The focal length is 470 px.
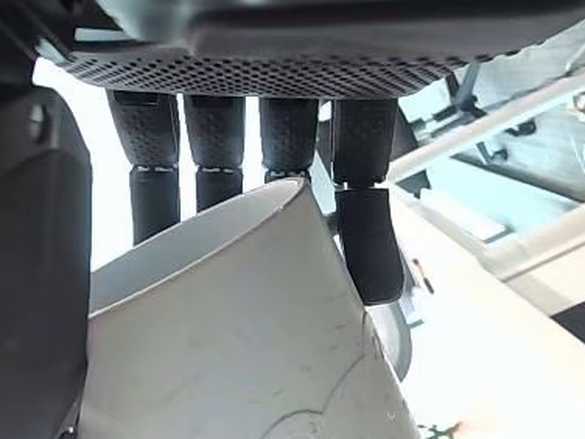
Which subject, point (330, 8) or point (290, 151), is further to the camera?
point (290, 151)

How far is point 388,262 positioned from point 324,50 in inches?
3.09

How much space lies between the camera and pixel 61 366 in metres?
0.060

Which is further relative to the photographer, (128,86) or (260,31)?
(128,86)

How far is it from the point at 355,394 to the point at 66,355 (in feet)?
0.164

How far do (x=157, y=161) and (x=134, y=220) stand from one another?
0.061 ft

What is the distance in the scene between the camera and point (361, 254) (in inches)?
5.09

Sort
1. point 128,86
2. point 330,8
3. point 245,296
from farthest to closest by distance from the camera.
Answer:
1. point 128,86
2. point 245,296
3. point 330,8

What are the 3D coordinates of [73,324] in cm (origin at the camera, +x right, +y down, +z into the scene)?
(-2.9, 1.4, 6.1)

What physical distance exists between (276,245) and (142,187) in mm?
71

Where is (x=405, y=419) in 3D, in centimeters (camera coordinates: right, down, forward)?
(2.2, 4.0, 9.8)

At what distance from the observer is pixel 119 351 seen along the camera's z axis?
0.228 feet

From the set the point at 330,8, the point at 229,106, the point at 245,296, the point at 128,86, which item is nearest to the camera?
the point at 330,8

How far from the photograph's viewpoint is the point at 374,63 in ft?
0.232

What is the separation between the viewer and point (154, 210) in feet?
0.443

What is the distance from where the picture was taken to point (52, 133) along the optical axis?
0.179 ft

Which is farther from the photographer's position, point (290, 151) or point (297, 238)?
point (290, 151)

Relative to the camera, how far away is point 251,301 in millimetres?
75

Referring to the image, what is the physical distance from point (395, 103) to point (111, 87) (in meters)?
0.068

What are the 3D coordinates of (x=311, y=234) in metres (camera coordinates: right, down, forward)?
(0.003, 0.003, 0.084)

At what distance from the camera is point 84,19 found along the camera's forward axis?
5.9cm

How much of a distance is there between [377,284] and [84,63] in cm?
8.9

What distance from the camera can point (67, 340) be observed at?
6.1cm
